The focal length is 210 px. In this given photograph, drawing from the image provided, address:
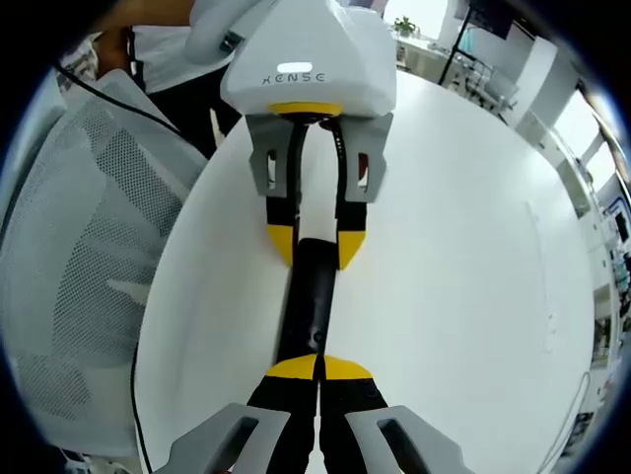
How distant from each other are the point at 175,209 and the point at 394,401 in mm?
332

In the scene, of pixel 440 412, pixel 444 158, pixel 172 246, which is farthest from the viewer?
pixel 444 158

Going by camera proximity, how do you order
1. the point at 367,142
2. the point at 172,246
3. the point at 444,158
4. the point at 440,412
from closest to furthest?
1. the point at 367,142
2. the point at 440,412
3. the point at 172,246
4. the point at 444,158

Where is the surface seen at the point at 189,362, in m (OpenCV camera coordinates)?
(-0.126, 0.108, 0.156)

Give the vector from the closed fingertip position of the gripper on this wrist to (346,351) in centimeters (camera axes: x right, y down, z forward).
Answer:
(1.4, 3.2, 4.3)

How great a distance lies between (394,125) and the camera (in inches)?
11.43

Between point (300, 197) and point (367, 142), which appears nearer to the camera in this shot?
point (367, 142)

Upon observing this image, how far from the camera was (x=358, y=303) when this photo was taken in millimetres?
187

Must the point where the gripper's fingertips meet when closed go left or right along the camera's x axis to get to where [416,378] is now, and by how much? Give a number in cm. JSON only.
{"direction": "right", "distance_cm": 8.5}

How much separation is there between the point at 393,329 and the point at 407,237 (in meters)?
0.10

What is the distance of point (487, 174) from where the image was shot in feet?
0.89

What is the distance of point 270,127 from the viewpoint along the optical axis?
0.11 meters

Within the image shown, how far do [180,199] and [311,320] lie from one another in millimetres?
222

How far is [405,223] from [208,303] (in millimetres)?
225

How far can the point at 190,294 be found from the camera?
18.1 cm

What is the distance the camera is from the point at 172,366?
0.497ft

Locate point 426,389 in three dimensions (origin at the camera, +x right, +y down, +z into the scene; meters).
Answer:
(0.109, 0.137, 0.155)

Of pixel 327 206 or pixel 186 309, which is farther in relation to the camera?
pixel 327 206

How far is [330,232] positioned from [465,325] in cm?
18.5

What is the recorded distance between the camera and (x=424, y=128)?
11.70 inches

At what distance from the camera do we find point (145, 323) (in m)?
0.16

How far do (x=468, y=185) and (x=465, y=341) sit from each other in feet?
0.76

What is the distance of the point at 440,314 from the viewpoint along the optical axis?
18.4 cm

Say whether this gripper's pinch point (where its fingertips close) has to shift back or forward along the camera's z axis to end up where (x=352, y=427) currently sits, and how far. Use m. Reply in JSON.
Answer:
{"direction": "back", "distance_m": 0.083}

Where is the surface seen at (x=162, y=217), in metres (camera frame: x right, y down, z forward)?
(-0.197, -0.044, 0.207)

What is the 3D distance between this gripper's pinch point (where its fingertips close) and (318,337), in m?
0.04

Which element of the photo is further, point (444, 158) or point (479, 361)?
point (444, 158)
